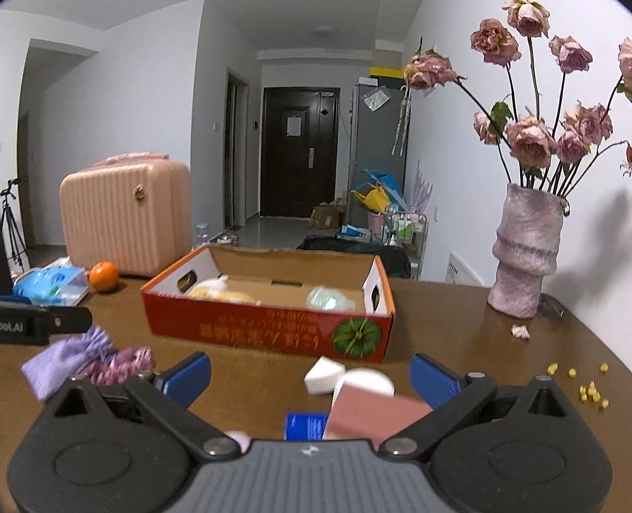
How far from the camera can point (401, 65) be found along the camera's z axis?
3097 millimetres

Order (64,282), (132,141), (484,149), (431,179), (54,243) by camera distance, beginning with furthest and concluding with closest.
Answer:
(54,243)
(132,141)
(431,179)
(484,149)
(64,282)

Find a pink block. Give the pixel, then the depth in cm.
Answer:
[373,415], 20.0 cm

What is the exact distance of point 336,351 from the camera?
0.368 meters

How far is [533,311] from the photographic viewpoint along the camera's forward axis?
48.9 cm

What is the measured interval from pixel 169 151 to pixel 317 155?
257.2 cm

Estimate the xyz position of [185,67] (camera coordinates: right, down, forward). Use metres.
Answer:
(-1.209, -1.815, 2.339)

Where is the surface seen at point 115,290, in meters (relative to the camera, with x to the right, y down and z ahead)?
(-0.397, 0.060, 0.519)

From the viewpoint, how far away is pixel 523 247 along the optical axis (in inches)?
18.10

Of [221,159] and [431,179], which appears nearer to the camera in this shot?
[431,179]

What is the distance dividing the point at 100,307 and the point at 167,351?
215mm

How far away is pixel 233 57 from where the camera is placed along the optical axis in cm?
314.7

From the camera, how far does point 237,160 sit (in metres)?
4.004

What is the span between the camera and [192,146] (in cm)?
262.0

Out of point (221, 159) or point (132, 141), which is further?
point (221, 159)

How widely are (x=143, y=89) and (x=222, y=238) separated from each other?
1863 millimetres

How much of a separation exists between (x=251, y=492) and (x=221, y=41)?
12.517 feet

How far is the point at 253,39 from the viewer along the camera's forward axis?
11.464ft
